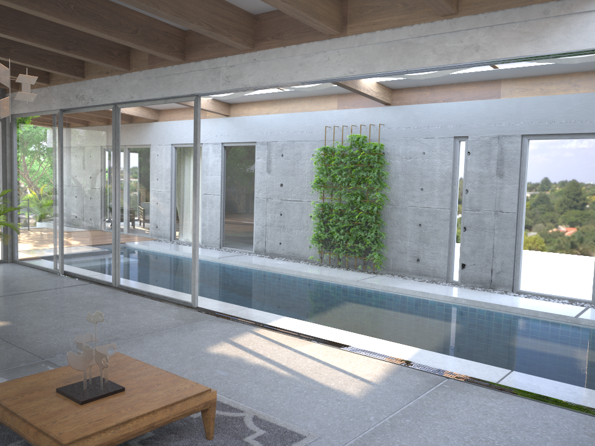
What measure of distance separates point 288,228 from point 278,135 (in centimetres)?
197

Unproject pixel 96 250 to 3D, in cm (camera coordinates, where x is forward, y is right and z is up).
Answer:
(851, -314, -44)

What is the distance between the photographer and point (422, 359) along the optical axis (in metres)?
5.29

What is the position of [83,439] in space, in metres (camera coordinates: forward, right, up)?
(2.84, -1.12, -1.13)

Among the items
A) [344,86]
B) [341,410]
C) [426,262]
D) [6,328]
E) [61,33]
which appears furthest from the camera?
[426,262]

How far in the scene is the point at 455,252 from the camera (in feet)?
30.2

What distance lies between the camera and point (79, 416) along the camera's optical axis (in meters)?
3.07

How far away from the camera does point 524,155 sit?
8.39 metres

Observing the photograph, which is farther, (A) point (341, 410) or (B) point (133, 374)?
(A) point (341, 410)

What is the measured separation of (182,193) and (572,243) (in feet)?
18.8

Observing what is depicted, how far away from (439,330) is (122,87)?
17.7 feet

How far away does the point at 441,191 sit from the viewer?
924cm

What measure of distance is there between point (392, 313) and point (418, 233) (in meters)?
2.57

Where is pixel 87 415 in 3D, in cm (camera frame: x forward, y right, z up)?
(308, -119, -109)

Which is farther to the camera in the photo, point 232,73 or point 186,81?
point 186,81

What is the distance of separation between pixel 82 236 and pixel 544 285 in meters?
7.33

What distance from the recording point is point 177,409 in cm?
328

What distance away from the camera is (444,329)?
21.8ft

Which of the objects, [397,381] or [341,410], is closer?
[341,410]

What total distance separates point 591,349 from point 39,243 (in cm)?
860

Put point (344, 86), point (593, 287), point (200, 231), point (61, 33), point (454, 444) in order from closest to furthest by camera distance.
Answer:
point (454, 444), point (61, 33), point (593, 287), point (344, 86), point (200, 231)

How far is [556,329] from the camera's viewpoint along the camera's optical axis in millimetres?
6781

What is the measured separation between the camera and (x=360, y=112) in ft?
33.4
